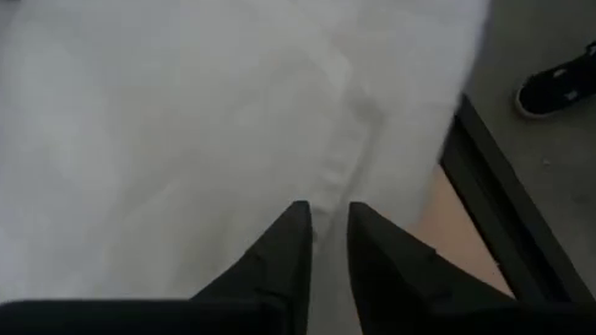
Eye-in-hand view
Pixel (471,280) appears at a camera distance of 6.4cm.
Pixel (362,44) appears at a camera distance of 13.5cm.
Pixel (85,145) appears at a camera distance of 12.6cm.
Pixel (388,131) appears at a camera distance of 12.8cm.
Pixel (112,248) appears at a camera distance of 12.0cm.
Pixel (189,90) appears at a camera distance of 13.1cm.
